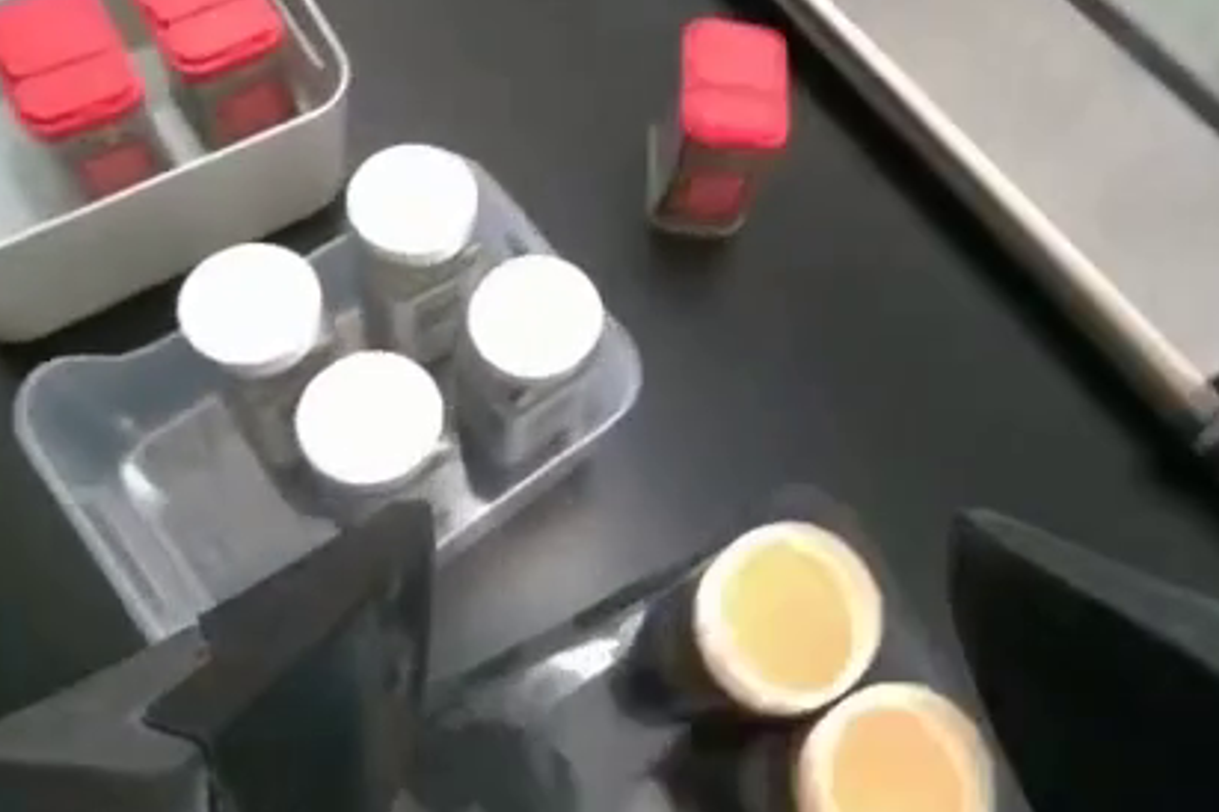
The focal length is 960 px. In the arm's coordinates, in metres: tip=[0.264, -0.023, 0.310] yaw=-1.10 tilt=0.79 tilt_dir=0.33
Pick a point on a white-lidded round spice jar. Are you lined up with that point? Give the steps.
White-lidded round spice jar: at (369, 419)
Going straight down, the gripper lands at: (524, 730)
Offset right in the image: about -0.063 m
Offset up in the image: about 0.093 m
Image right, in the arm's axes = (cos(yaw), sin(yaw)) = (cos(-1.10), sin(-1.10)) = (0.454, -0.891)
Image up, in the arm's axes = (-sin(yaw), cos(yaw)) = (0.891, 0.454)
Move = offset right * image right + offset up * image up = -0.063 * (0.454, -0.891) + 0.093 * (0.891, 0.454) = (0.054, 0.098) m
Target = tip + move = (0.264, -0.023) + (0.054, 0.098) = (0.318, 0.075) m
Length of the move = sqrt(0.054^2 + 0.098^2) = 0.112 m
Lined up (within 0.02 m)? 0.112 >= 0.02, so no
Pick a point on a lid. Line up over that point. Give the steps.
Lid: at (250, 309)
Going straight down, the gripper lands at: (524, 730)
Offset right in the image: about -0.107 m
Offset up in the image: about 0.130 m
Image right, in the arm's axes = (cos(yaw), sin(yaw)) = (cos(-1.10), sin(-1.10)) = (0.454, -0.891)
Image up, in the arm's axes = (-sin(yaw), cos(yaw)) = (0.891, 0.454)
Move = offset right * image right + offset up * image up = -0.107 * (0.454, -0.891) + 0.130 * (0.891, 0.454) = (0.067, 0.154) m
Target = tip + move = (0.264, -0.023) + (0.067, 0.154) = (0.331, 0.131) m
Length of the move = sqrt(0.067^2 + 0.154^2) = 0.168 m
Lined up already (within 0.02 m)? 0.168 >= 0.02, so no
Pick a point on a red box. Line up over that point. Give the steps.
Red box: at (217, 28)
Going straight down, the gripper lands at: (524, 730)
Offset right in the image: about -0.144 m
Offset up in the image: about 0.271 m
Image right, in the arm's axes = (cos(yaw), sin(yaw)) = (cos(-1.10), sin(-1.10)) = (0.454, -0.891)
Image up, in the arm's axes = (-sin(yaw), cos(yaw)) = (0.891, 0.454)
Move = offset right * image right + offset up * image up = -0.144 * (0.454, -0.891) + 0.271 * (0.891, 0.454) = (0.176, 0.251) m
Target = tip + move = (0.264, -0.023) + (0.176, 0.251) = (0.440, 0.228) m
Length of the move = sqrt(0.176^2 + 0.251^2) = 0.307 m
Lined up already (within 0.02 m)? 0.307 >= 0.02, so no
